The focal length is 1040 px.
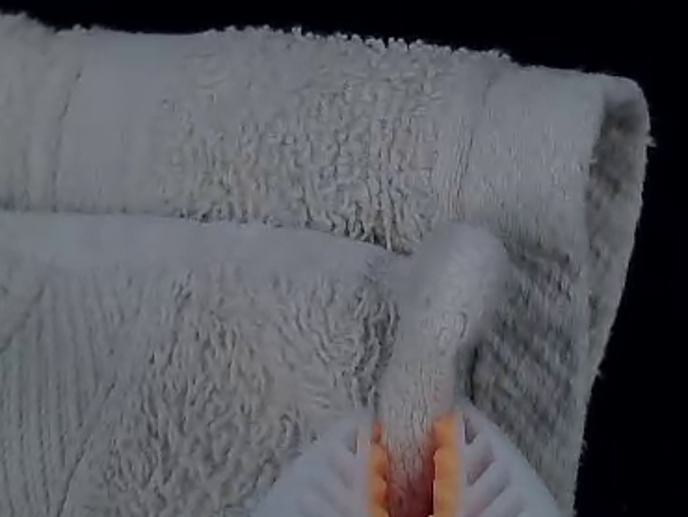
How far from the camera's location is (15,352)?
149 millimetres

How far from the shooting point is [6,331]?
0.150 m

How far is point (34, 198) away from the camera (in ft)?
0.540

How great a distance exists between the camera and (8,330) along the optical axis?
150mm
